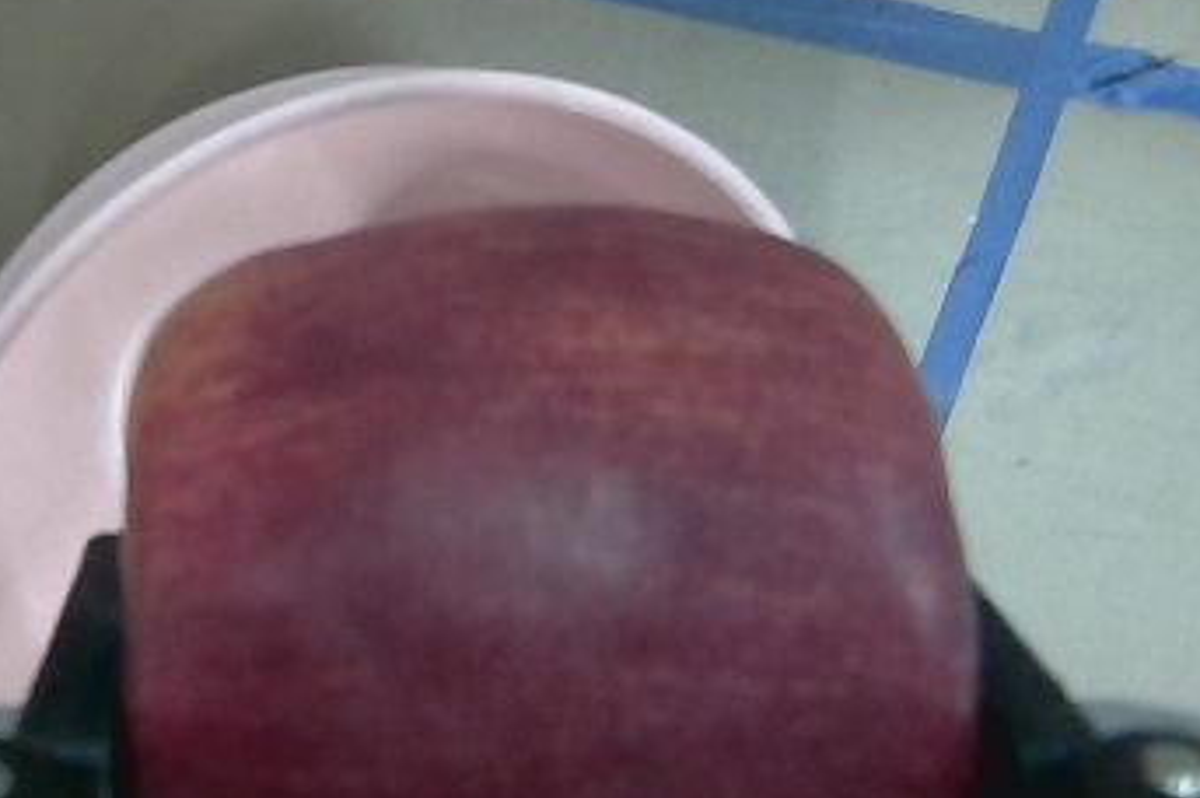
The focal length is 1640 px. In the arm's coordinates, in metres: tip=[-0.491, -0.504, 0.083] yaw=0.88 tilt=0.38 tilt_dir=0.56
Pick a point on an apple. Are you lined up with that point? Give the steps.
Apple: pixel (551, 603)
Going straight down, the gripper lands at: (513, 618)
Gap right in the picture ≈ -0.011 m (measured in the arm's xy plane; from this camera angle, the point appears right of the landing spot)
Gap up in the picture ≈ 0.022 m
Picture right, in the arm's axes = (cos(yaw), sin(yaw)) = (cos(0.88), sin(0.88)) = (0.637, 0.771)
Picture up, in the arm's axes = (-sin(yaw), cos(yaw)) = (-0.771, 0.637)
Move = gap right × picture right + gap up × picture up = -0.011 × (0.637, 0.771) + 0.022 × (-0.771, 0.637) = (-0.024, 0.006) m
New position = tip + move = (-0.491, -0.504) + (-0.024, 0.006) = (-0.515, -0.498) m
Length of the move = √((-0.024)² + 0.006²) = 0.025 m
Lined up (within 0.02 m)? 0.025 ≥ 0.02, so no
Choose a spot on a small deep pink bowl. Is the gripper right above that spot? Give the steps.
Small deep pink bowl: pixel (323, 155)
Going straight down, the gripper lands at: (513, 618)
Gap right in the picture ≈ -0.003 m
Gap up in the picture ≈ 0.034 m
Picture right, in the arm's axes = (cos(yaw), sin(yaw)) = (cos(0.88), sin(0.88)) = (0.637, 0.771)
Picture up, in the arm's axes = (-sin(yaw), cos(yaw)) = (-0.771, 0.637)
Move = gap right × picture right + gap up × picture up = -0.003 × (0.637, 0.771) + 0.034 × (-0.771, 0.637) = (-0.028, 0.019) m
New position = tip + move = (-0.491, -0.504) + (-0.028, 0.019) = (-0.519, -0.485) m
Length of the move = √((-0.028)² + 0.019²) = 0.034 m
Lined up (within 0.02 m)? 0.034 ≥ 0.02, so no
